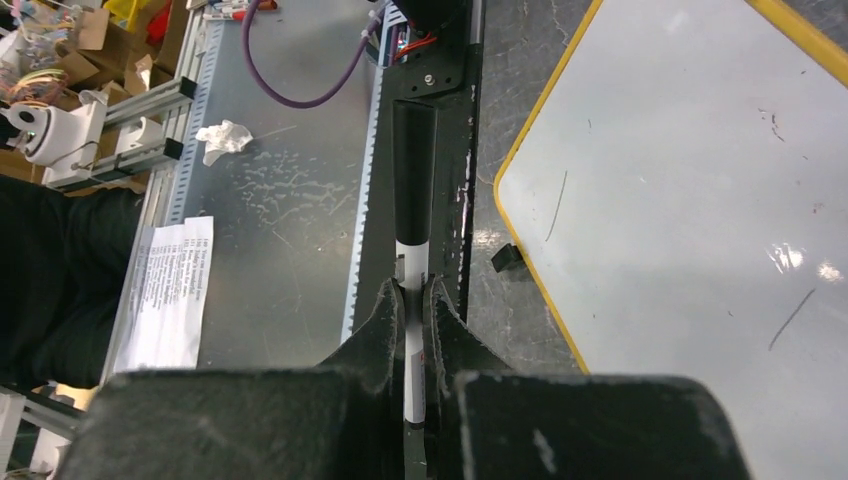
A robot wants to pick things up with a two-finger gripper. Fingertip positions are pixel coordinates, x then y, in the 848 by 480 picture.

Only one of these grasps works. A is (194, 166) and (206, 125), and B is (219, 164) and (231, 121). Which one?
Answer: B

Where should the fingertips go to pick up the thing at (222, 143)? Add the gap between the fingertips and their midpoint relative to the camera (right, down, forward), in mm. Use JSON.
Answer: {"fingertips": [[230, 163], [240, 118]], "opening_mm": 68, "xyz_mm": [-257, -139, 595]}

